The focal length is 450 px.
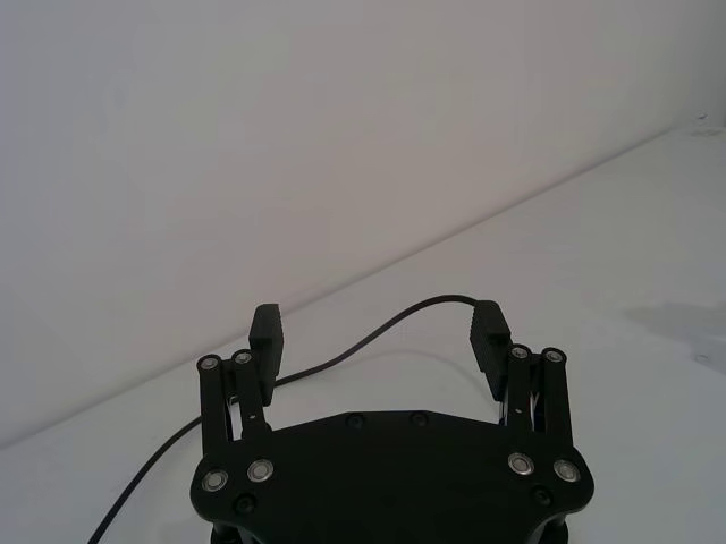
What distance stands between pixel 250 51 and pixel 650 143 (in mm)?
627

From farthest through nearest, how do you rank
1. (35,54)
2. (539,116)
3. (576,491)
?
(539,116) → (35,54) → (576,491)

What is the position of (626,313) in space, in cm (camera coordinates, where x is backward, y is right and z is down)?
(-36.7, 21.9, 3.3)

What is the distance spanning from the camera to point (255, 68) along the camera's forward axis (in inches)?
14.35

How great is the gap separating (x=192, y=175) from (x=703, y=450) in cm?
40.2

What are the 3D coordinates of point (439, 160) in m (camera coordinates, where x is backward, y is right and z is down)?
(-0.488, 0.085, -0.124)

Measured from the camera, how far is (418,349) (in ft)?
1.291

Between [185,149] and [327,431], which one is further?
[185,149]

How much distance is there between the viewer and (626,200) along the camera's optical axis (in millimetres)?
543

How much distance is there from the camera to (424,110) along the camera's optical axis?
45.7 cm

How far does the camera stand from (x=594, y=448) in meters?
0.271

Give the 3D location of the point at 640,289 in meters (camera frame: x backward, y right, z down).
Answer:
(-0.392, 0.247, 0.014)

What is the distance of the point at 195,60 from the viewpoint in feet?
1.121

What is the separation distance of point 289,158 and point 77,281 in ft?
0.664

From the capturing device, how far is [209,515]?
0.099 meters

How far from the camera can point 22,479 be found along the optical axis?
0.366m

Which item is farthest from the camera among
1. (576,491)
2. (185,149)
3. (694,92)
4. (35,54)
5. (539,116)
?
(694,92)

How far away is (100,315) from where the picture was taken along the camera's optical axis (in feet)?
1.212

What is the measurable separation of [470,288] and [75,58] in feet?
1.237

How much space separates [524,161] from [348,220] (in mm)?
249

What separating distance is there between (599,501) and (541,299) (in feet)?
0.645

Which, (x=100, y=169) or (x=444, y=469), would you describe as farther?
(x=100, y=169)

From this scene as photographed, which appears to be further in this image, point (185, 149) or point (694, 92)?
point (694, 92)
